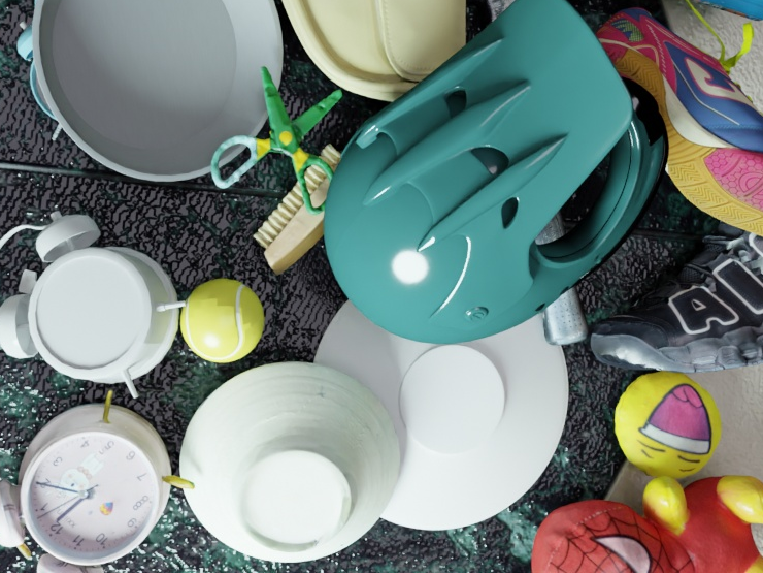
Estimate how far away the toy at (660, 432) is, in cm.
81.9
